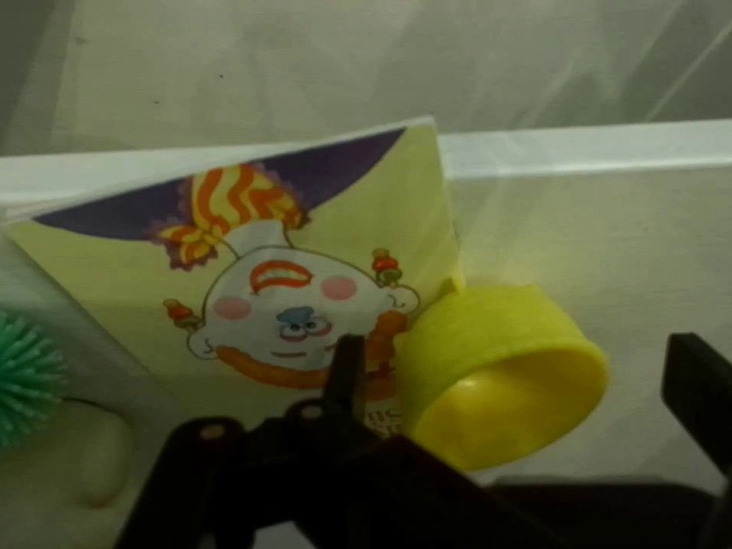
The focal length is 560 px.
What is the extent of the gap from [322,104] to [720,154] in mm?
335

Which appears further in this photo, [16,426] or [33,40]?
[33,40]

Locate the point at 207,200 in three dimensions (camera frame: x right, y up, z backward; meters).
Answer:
(-0.037, 0.017, -0.135)

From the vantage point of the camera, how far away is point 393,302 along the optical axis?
0.540 ft

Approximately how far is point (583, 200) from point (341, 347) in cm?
7.4

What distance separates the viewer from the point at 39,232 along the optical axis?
13.9cm

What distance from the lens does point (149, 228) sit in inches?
5.53

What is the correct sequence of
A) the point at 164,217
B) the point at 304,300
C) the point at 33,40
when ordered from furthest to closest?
the point at 33,40, the point at 304,300, the point at 164,217

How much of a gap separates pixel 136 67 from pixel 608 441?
38.8 centimetres

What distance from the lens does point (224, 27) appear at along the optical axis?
1.286 feet

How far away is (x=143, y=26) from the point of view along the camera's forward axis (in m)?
0.392

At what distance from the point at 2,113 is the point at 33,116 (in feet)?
0.067

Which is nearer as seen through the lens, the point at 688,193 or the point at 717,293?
the point at 688,193

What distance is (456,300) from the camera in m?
0.156

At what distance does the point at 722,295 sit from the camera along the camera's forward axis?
0.565 feet

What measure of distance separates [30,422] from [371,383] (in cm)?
9.9

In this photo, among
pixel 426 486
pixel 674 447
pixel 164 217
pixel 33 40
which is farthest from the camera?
pixel 33 40

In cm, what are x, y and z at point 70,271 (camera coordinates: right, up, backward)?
(-7.4, 0.1, -14.9)

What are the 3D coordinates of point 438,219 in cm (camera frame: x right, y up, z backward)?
(1.9, 1.4, -14.2)

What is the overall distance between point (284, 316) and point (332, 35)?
0.953 ft

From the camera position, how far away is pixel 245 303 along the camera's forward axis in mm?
162

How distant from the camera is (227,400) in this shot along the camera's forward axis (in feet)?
0.652

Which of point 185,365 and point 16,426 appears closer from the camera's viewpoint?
point 16,426
